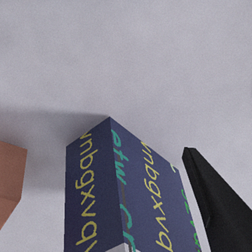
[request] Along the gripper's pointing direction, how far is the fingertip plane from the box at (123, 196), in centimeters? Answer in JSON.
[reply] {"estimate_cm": 0.8}
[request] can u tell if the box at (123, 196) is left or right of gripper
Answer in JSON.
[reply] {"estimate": "right"}
